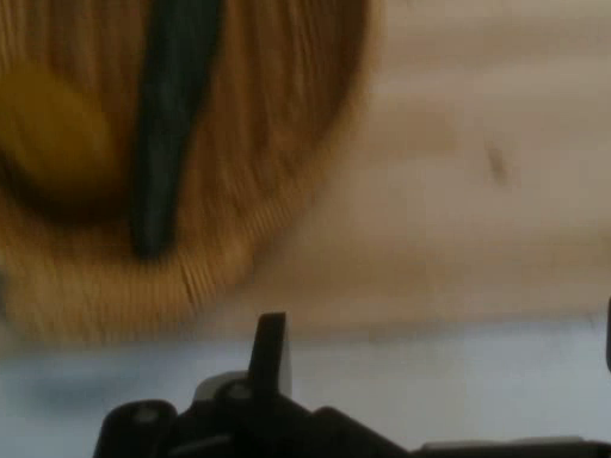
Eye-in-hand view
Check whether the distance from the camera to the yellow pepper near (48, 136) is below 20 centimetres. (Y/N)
N.
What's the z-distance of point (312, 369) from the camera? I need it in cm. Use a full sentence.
The range from the camera to point (312, 369) is 37.8 centimetres.
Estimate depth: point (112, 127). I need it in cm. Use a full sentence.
In this image, the depth of point (112, 127) is roughly 40.6 centimetres.
